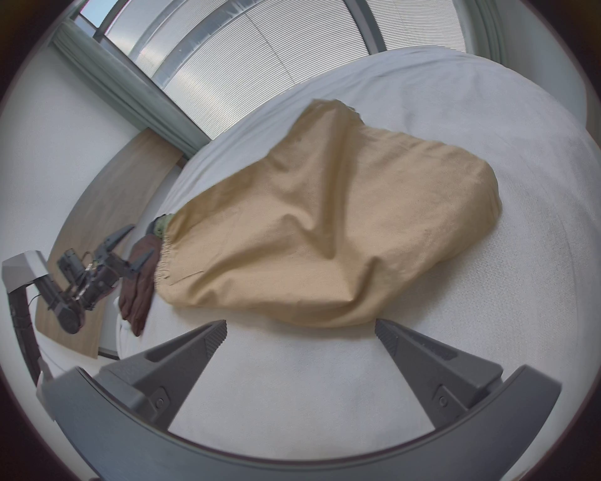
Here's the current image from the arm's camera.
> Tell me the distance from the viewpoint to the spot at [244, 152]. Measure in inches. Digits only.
16
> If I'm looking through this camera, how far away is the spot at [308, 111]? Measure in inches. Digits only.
7
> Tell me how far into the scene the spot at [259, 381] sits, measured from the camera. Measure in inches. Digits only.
5
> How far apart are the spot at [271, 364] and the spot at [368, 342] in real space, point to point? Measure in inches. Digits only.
3
